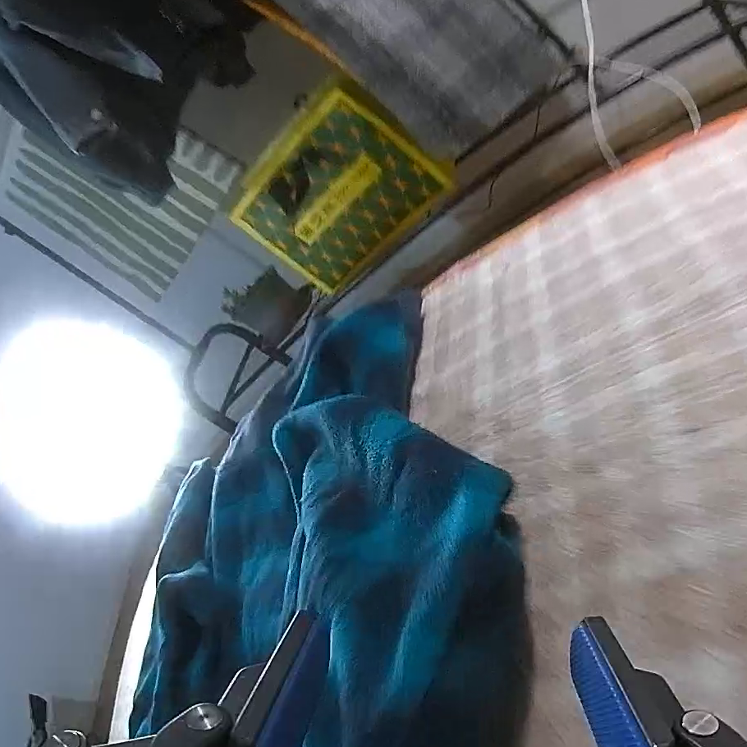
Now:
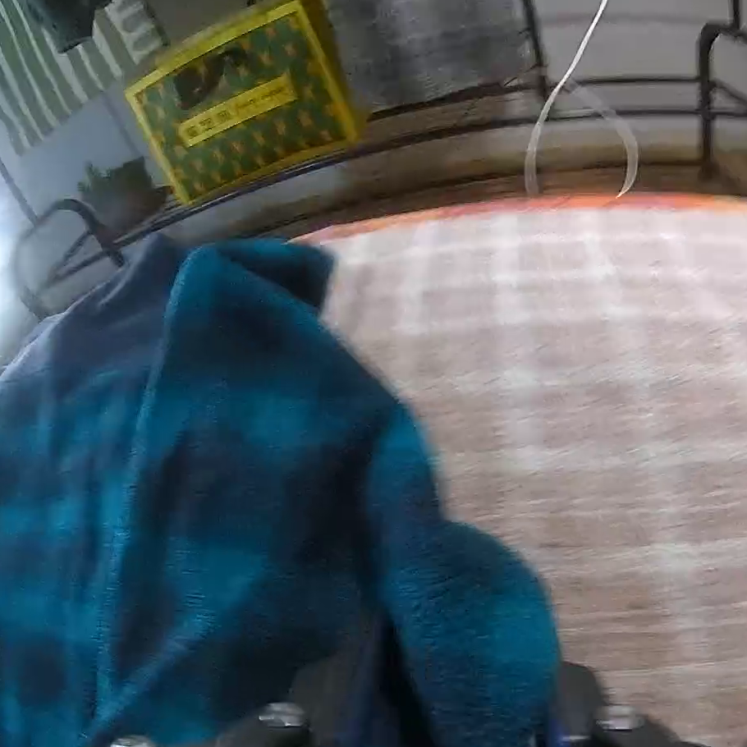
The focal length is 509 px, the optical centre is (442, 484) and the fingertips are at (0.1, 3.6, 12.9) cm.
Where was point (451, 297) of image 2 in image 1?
[569, 278]
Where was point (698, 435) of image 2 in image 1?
out of view
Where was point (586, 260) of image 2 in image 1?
[663, 206]
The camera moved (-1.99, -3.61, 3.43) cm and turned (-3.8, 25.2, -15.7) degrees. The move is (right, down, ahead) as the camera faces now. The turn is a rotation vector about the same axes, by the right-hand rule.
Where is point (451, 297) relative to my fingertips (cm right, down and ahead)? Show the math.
Same point in image 1: (569, 278)
Lens distortion: too large to triangulate
Depth ≈ 23.9 cm
Right of the camera ≈ 0.5 cm
Down from the camera ≈ -9.2 cm
From the fingertips = (right, down, depth) − fingertips = (0.5, -9.2, 23.9) − (0.1, 3.6, 12.9) = (0.4, -12.8, 11.0) cm
Would the fingertips close on that exact spot? no
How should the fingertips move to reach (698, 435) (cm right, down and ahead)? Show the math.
Same point in image 1: out of view, so can't triangulate
Depth ≈ 16.9 cm
Right of the camera ≈ 9.4 cm
Down from the camera ≈ -1.8 cm
From the fingertips = (right, down, depth) − fingertips = (9.4, -1.8, 16.9) − (0.1, 3.6, 12.9) = (9.3, -5.4, 4.0) cm
Would the fingertips close on that exact spot? no
